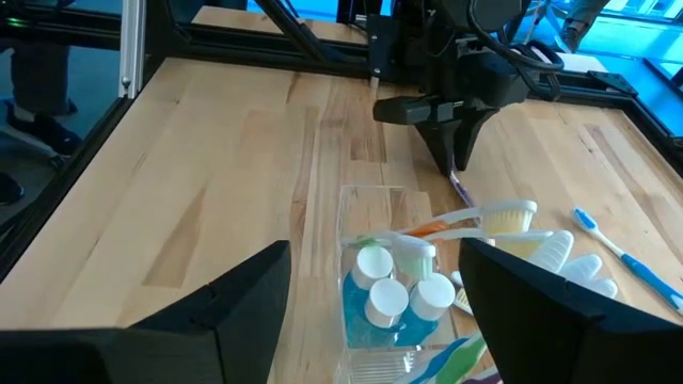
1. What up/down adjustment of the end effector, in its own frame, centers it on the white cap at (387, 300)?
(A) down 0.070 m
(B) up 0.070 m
(A)
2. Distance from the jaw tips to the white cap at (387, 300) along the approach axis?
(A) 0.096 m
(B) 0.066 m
(B)
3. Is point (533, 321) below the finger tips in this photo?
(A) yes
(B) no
(A)
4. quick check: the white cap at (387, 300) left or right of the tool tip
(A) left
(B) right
(B)
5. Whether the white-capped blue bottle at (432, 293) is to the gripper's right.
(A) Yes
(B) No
(A)
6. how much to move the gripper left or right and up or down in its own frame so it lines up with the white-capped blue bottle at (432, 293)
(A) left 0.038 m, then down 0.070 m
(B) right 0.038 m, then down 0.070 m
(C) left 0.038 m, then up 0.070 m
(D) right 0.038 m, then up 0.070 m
(B)
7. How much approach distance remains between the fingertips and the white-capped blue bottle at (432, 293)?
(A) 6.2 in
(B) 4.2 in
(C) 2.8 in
(C)
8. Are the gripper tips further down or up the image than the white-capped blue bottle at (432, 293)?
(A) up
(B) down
(A)
